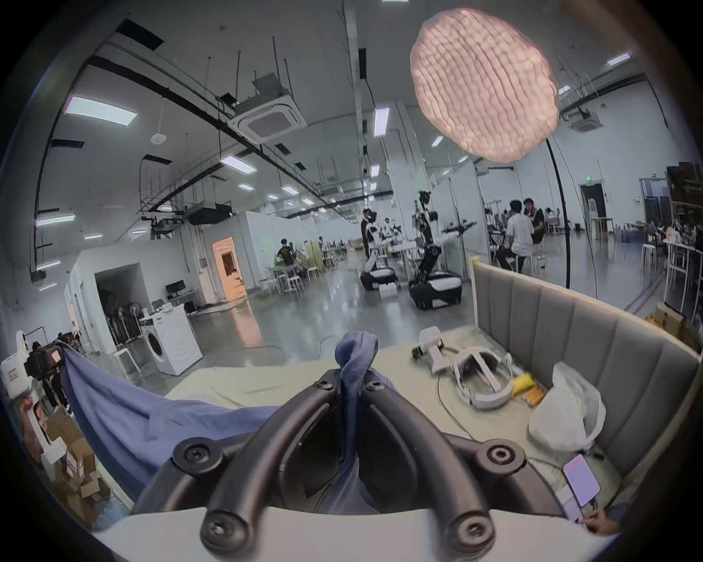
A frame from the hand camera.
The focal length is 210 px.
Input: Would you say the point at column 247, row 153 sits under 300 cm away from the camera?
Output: no
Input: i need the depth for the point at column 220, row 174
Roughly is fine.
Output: 662 cm
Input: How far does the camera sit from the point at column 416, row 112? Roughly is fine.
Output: 542 cm
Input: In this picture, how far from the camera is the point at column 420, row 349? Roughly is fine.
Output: 92 cm
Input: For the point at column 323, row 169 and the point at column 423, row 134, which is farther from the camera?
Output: the point at column 323, row 169
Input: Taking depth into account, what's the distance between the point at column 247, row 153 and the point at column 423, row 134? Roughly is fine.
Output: 694 cm
